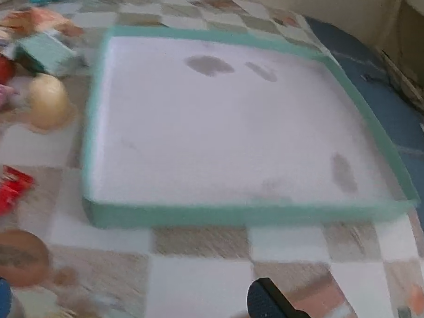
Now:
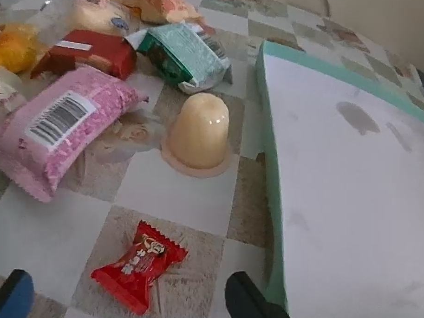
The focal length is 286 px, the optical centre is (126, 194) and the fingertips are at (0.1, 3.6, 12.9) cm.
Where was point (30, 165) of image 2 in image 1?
out of view
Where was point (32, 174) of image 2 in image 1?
out of view
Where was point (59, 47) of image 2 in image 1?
out of view
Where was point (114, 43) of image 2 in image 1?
out of view
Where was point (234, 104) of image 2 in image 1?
[84, 80]
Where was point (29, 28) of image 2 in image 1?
out of view
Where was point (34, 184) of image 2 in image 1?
out of view
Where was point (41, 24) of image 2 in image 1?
out of view
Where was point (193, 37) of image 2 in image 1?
[49, 39]
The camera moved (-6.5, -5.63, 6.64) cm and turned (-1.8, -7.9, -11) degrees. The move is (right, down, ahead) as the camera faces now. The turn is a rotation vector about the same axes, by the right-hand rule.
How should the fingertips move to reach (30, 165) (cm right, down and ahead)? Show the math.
In image 1: out of view, so can't triangulate
Depth ≈ 14.2 cm
Right of the camera ≈ -5.0 cm
Down from the camera ≈ -1.5 cm
Offset = (right, down, depth) - fingertips = (-5.0, -1.5, 14.2) - (0.1, 3.6, 12.9) = (-5.1, -5.1, 1.3) cm
If I closed now, would that point be between the fingertips? no
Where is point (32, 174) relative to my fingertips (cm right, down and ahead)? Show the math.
In image 1: out of view, so can't triangulate
Depth ≈ 14.4 cm
Right of the camera ≈ -5.0 cm
Down from the camera ≈ -1.0 cm
Offset = (right, down, depth) - fingertips = (-5.0, -1.0, 14.4) - (0.1, 3.6, 12.9) = (-5.1, -4.6, 1.5) cm
If I closed now, would that point be between the fingertips? no
